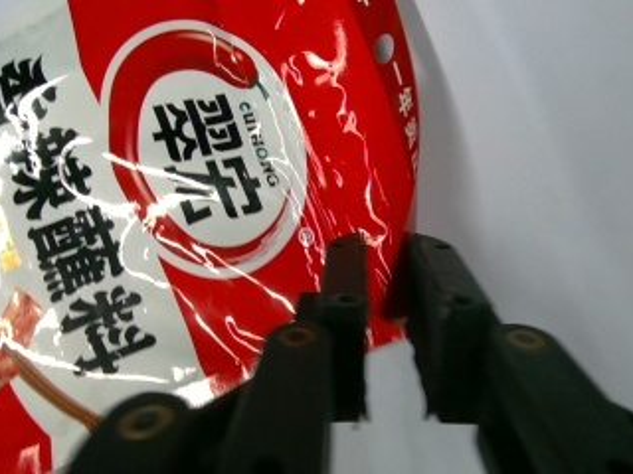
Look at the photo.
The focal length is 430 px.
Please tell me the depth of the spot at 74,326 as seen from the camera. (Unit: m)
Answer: Somewhere near 0.120 metres.
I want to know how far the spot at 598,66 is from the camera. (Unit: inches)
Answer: Roughly 4.6 inches.
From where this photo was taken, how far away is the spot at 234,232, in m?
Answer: Roughly 0.116 metres from the viewpoint.
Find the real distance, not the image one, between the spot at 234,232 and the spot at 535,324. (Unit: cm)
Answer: Around 8.9 centimetres.
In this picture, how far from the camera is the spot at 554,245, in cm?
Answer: I'd estimate 11.9 centimetres.
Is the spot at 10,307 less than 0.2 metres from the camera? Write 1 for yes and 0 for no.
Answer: 1
